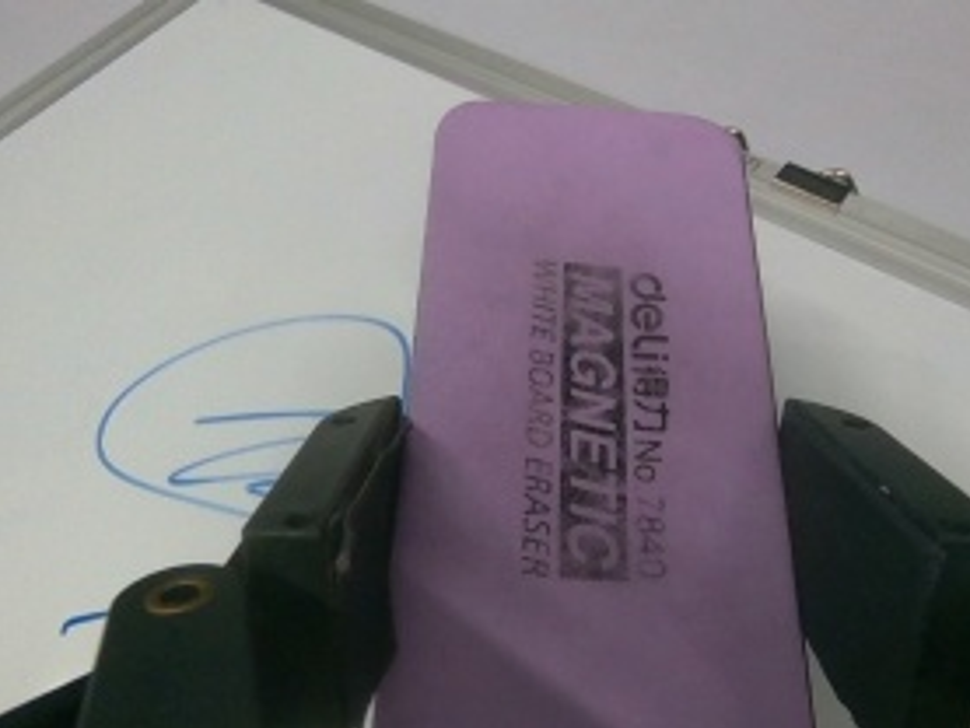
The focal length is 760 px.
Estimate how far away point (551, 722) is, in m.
0.08
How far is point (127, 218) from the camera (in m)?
0.23
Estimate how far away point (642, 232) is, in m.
0.11
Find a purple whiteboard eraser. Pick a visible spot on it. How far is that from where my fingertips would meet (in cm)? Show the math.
Where the fingertips would meet: pixel (573, 463), depth ≈ 11.2 cm
Purple whiteboard eraser: pixel (593, 715), depth ≈ 8.2 cm
Ahead = object depth − fingertip depth = 8.2 − 11.2 = -3.0 cm
Right of the fingertips ≈ 0.0 cm
Down from the fingertips ≈ 2.5 cm
Total distance = √(ahead² + right² + down²) = √((-3.0)² + 0.0² + 2.5²) = 3.9 cm
